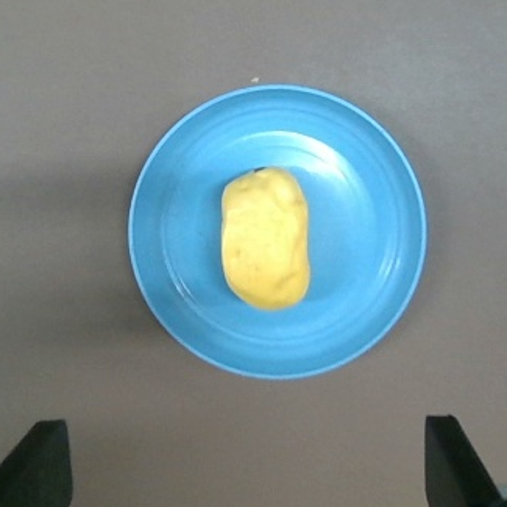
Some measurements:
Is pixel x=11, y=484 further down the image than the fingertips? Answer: yes
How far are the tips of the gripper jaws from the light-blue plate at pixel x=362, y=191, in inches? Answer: 10.2 in
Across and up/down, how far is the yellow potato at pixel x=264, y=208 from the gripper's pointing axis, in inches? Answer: left by 0.1 in and up by 1.5 in
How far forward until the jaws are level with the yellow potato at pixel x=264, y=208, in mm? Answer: 206 mm
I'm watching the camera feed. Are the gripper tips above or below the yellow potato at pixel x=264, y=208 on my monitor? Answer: below
